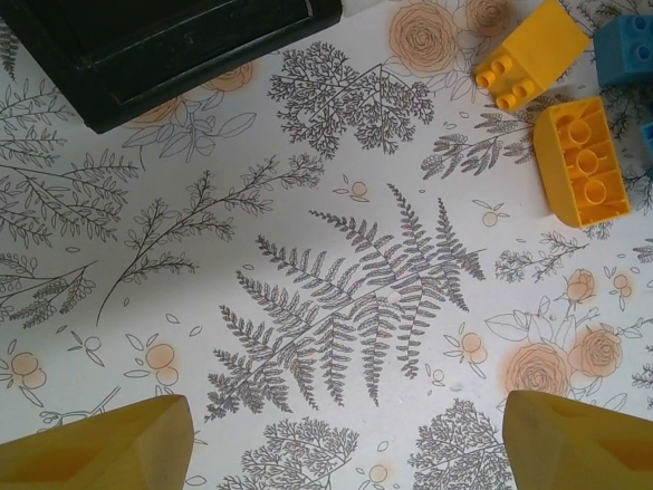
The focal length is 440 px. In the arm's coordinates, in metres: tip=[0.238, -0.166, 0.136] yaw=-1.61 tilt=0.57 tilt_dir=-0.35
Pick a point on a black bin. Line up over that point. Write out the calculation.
Black bin: pixel (146, 40)
Where the gripper would land: (299, 345)
Error right in the picture ~ -0.062 m
Error up in the picture ~ 0.124 m
Picture right, in the arm's axes = (cos(yaw), sin(yaw)) = (cos(-1.61), sin(-1.61)) = (-0.039, -0.999)
Picture up, in the arm's axes = (-sin(yaw), cos(yaw)) = (0.999, -0.039)
Move = error right * picture right + error up * picture up = -0.062 * (-0.039, -0.999) + 0.124 * (0.999, -0.039) = (0.126, 0.057) m
Goal = tip + move = (0.238, -0.166) + (0.126, 0.057) = (0.364, -0.109) m
Distance to move = sqrt(0.126**2 + 0.057**2) = 0.138 m
Lined up before the move (within 0.02 m)? 0.138 >= 0.02, so no
